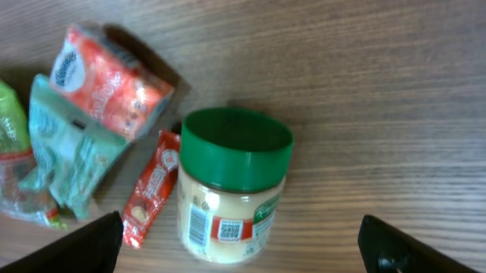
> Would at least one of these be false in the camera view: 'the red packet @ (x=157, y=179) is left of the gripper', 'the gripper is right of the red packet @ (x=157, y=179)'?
no
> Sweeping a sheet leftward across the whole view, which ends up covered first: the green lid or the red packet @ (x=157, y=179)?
the green lid
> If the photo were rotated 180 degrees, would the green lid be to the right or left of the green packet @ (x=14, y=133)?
left
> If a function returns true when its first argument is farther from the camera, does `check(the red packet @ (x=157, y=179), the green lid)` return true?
yes
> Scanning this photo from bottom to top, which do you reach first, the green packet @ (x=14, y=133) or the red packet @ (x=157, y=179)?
the red packet
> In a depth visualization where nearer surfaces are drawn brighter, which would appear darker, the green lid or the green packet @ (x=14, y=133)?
the green packet
